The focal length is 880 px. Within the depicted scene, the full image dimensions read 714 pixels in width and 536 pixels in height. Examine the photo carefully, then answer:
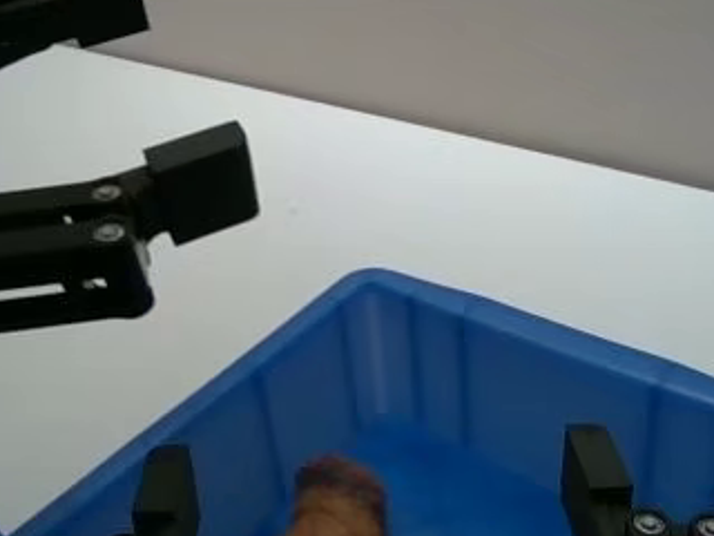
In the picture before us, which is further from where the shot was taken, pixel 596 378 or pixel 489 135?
pixel 489 135

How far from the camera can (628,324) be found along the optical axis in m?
0.424

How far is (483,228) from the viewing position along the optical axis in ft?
1.653

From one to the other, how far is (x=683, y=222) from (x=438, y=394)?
0.702 feet

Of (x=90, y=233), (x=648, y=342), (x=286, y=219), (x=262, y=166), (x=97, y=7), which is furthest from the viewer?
(x=262, y=166)

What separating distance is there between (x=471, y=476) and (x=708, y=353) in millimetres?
134

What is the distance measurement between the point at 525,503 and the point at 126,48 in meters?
0.596

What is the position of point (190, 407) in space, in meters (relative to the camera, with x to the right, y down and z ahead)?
(-0.056, 0.047, 0.296)

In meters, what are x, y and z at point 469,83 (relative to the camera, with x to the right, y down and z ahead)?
(0.076, -0.124, 0.586)

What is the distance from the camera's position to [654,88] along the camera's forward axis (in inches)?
20.01

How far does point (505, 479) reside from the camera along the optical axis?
13.64 inches

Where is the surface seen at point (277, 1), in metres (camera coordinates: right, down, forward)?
(-0.059, -0.199, 0.649)

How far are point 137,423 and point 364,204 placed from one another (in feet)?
0.664

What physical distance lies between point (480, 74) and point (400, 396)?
28.2cm

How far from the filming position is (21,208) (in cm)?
14.9

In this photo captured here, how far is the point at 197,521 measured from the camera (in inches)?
6.29

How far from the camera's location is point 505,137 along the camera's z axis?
590mm

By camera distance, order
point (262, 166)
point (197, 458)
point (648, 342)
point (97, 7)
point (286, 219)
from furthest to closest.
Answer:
point (262, 166) > point (286, 219) > point (648, 342) > point (197, 458) > point (97, 7)

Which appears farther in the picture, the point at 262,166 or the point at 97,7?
the point at 262,166

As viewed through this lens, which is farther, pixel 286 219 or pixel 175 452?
pixel 286 219

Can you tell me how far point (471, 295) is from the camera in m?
0.330

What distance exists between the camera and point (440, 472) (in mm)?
353
